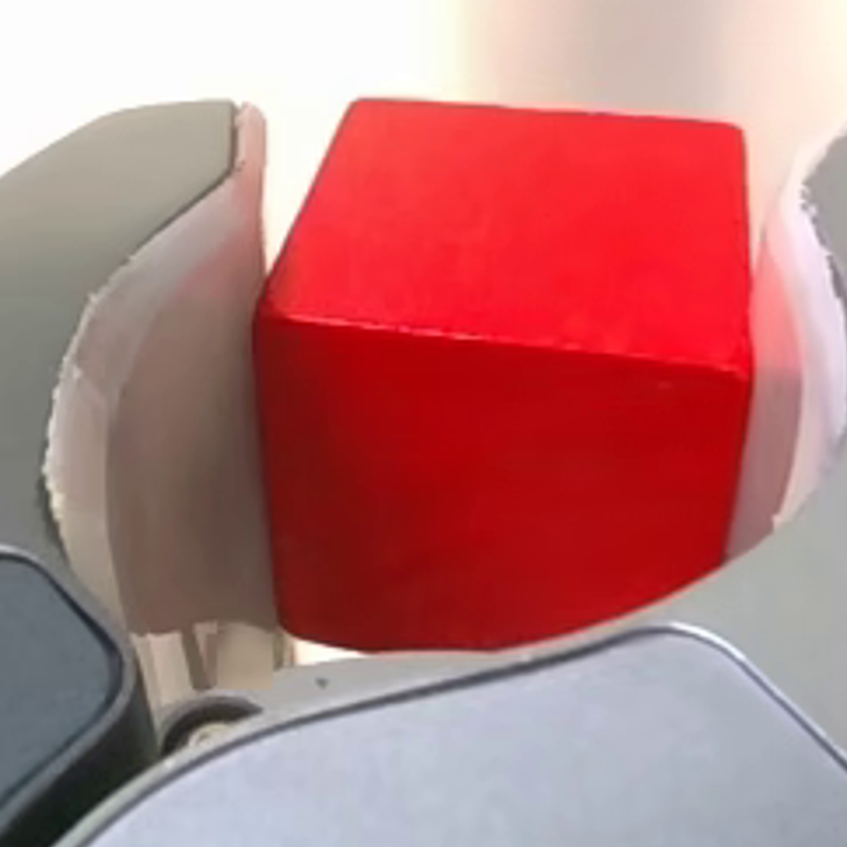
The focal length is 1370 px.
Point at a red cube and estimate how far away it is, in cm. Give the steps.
Position in the image: (512, 376)
Opposite edges: (257, 374), (754, 374)
Size in the image = 754 − 257 = 497 px
Real size ≈ 3.8 cm
Distance from the camera = focal length × real size ÷ size in the image = 1370 × 3.8 ÷ 497 = 10.5 cm
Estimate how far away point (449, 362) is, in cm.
10.6
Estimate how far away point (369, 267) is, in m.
0.112
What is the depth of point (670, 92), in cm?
26.4
